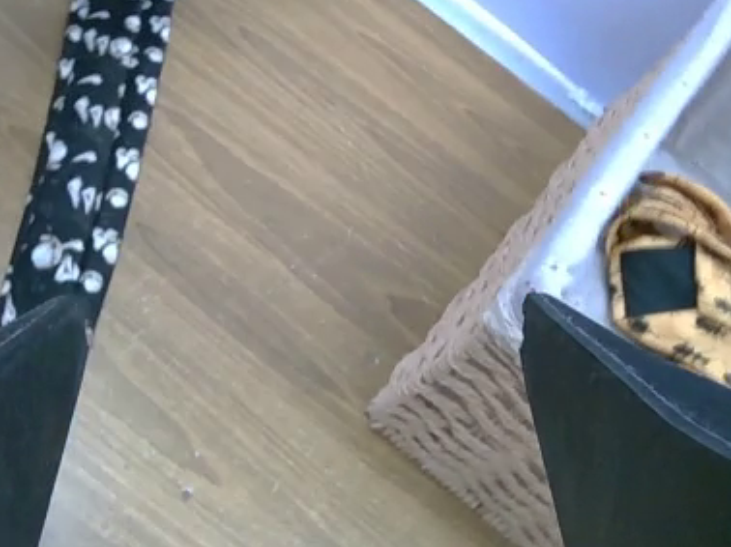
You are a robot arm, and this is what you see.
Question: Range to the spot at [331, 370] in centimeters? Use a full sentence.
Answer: The spot at [331, 370] appears at a camera distance of 43.5 cm.

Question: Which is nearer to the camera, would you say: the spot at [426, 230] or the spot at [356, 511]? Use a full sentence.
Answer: Of the spot at [356, 511] and the spot at [426, 230], the one nearer the lens is the spot at [356, 511].

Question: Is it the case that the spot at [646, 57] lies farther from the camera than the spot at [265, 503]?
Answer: Yes.

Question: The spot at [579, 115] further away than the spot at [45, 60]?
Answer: Yes.

